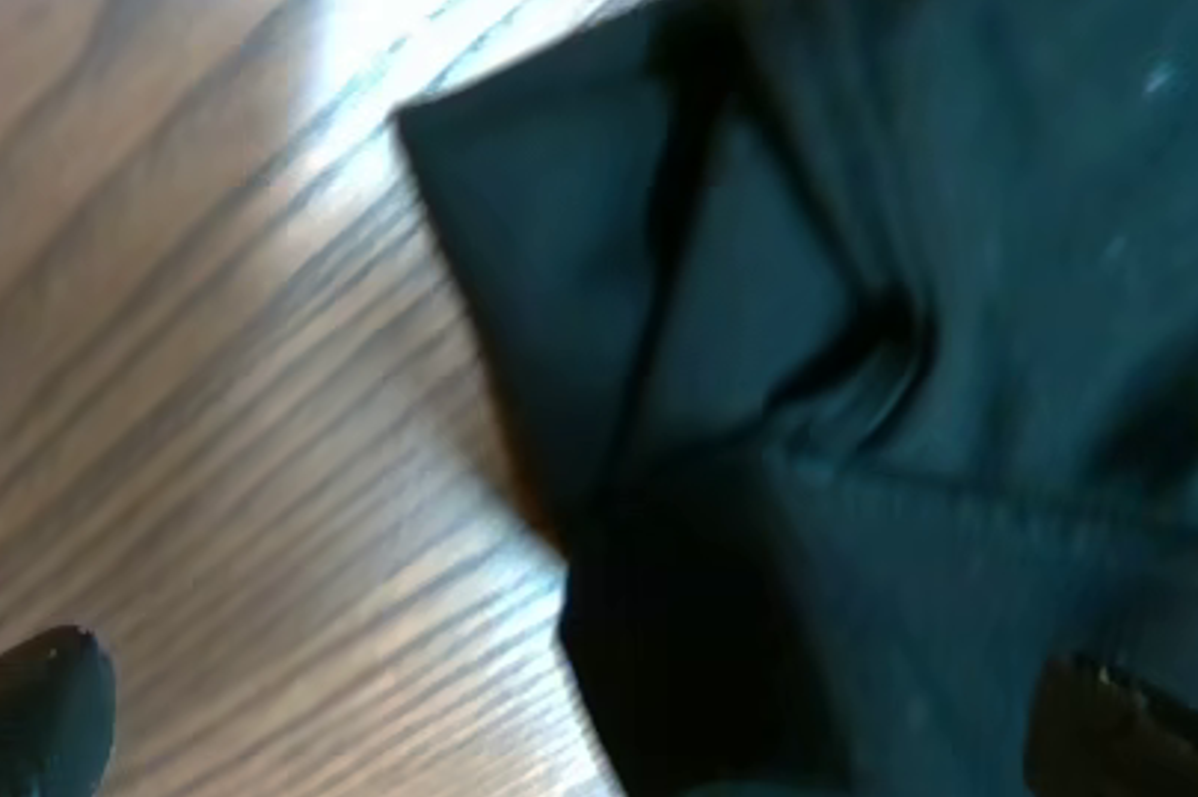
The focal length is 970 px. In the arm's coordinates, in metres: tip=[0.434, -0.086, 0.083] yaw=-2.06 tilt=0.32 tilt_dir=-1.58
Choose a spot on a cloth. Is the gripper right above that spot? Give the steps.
Cloth: at (977, 235)
Going straight down, the gripper lands at: (433, 379)
Gap right in the image ~ 0.068 m
Gap up in the image ~ 0.035 m
Image right, in the arm's axes = (cos(yaw), sin(yaw)) = (cos(-2.06), sin(-2.06)) = (-0.470, -0.883)
Image up, in the arm's axes = (-sin(yaw), cos(yaw)) = (0.883, -0.470)
Move = gap right * image right + gap up * image up = 0.068 * (-0.470, -0.883) + 0.035 * (0.883, -0.470) = (-0.001, -0.076) m
Goal = tip + move = (0.434, -0.086) + (-0.001, -0.076) = (0.433, -0.162) m
Length of the move = sqrt((-0.001)**2 + (-0.076)**2) = 0.076 m
Lined up (within 0.02 m)? 0.076 >= 0.02, so no
